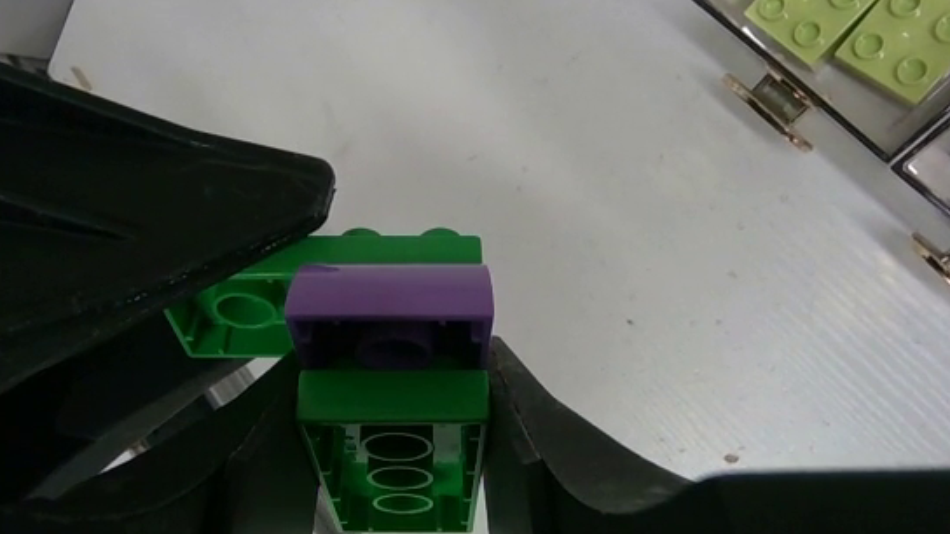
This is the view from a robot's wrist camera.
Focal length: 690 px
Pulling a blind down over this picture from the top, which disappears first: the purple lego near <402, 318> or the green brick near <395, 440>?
the purple lego
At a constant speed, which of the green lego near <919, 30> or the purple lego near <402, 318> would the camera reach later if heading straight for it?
the green lego
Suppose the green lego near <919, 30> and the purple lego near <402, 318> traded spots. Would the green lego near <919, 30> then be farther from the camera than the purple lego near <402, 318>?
no
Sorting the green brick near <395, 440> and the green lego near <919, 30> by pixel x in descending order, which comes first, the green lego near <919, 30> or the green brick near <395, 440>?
the green lego
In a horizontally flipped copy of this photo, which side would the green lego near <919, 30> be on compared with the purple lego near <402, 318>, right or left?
left
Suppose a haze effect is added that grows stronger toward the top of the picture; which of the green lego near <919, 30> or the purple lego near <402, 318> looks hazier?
the green lego
